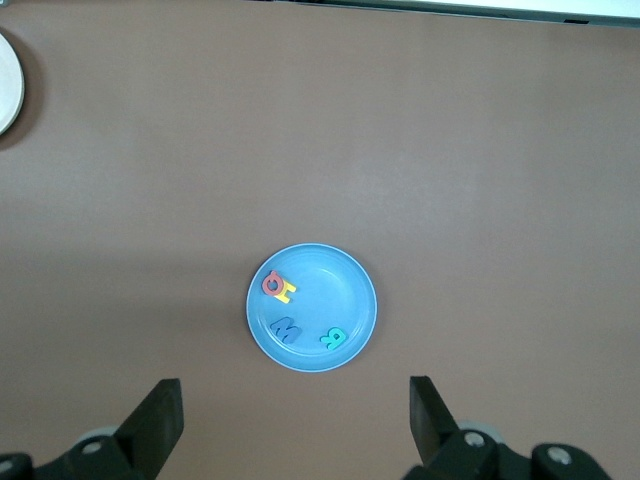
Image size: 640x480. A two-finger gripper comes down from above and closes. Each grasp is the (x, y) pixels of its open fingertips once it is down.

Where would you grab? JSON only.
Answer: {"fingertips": [[243, 297], [300, 297]]}

